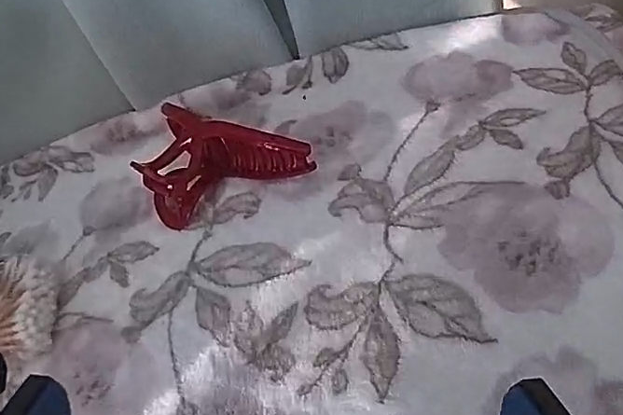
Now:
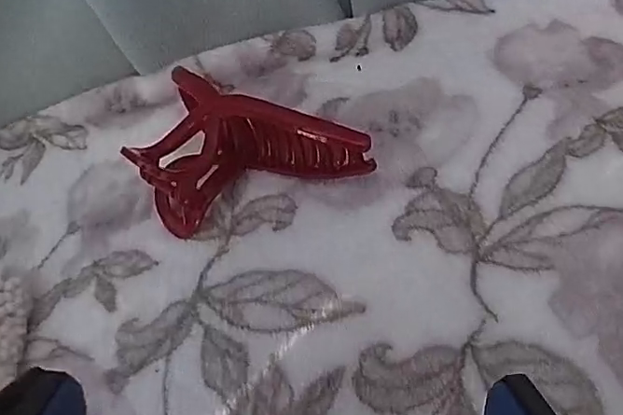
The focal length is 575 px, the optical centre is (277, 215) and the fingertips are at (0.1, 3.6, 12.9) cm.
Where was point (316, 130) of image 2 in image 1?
[273, 142]
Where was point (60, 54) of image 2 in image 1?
[70, 96]
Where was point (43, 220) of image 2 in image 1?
[61, 227]
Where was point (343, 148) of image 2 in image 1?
[292, 155]
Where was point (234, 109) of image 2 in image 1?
[211, 131]
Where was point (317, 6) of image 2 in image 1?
[271, 51]
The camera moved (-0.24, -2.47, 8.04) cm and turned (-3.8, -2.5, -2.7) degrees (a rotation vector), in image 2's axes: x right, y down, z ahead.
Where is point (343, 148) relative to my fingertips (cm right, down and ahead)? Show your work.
Match in image 1: (292, 155)
Lens distortion: small
With the camera's turn undone = (292, 155) rotated by (3.8, 2.5, 2.7) degrees = (321, 117)
Parallax in y = 117 - 148 = -31 px
Pixels from centre = 117 - 215 = -98 px
Depth = (focal length × move down - pixels from centre × move ahead) / parallax = (575 × (-2.47) - (-98) × 8.04) / (-31) = (-1420.25 - (-787.92)) / (-31) = -632.33 / (-31) = 20.4 cm
Right of the camera = (x - centre x) × depth / focal length = (343 - 277) × 20.4 / 575 = 2.3 cm
Down from the camera = (y - centre y) × depth / focal length = (148 - 215) × 20.4 / 575 = -2.4 cm
From the fingertips = (right, down, depth) - fingertips = (2.3, -2.4, 20.4) - (0.1, 3.6, 12.9) = (2.2, -6.0, 7.5) cm
Between the fingers? no
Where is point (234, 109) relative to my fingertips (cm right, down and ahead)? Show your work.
Match in image 1: (211, 131)
Lens distortion: small
With the camera's turn undone = (211, 131) rotated by (3.8, 2.5, 2.7) degrees = (241, 90)
Parallax in y = 90 - 109 = -19 px
Pixels from centre = 90 - 215 = -125 px
Depth = (focal length × move down - pixels from centre × move ahead) / parallax = (575 × (-2.47) - (-125) × 8.04) / (-19) = (-1420.25 - (-1005)) / (-19) = -415.25 / (-19) = 21.9 cm
Right of the camera = (x - centre x) × depth / focal length = (234 - 277) × 21.9 / 575 = -1.6 cm
Down from the camera = (y - centre y) × depth / focal length = (109 - 215) × 21.9 / 575 = -4.0 cm
From the fingertips = (right, down, depth) - fingertips = (-1.6, -4.0, 21.9) - (0.1, 3.6, 12.9) = (-1.7, -7.6, 9.0) cm
Between the fingers? no
